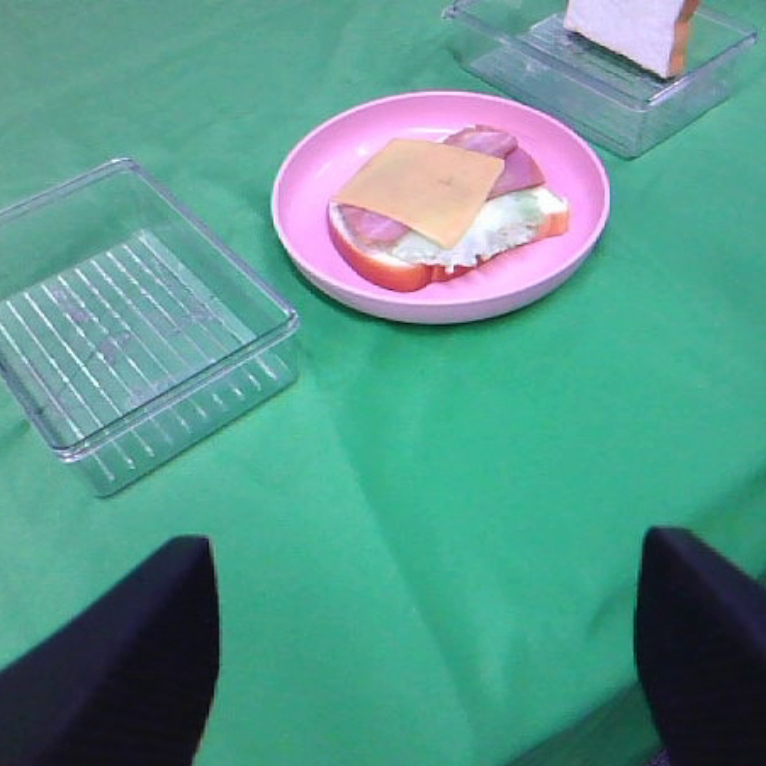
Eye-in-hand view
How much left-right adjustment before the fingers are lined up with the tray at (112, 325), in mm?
left by 178

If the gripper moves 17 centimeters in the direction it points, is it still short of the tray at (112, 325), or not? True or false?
true

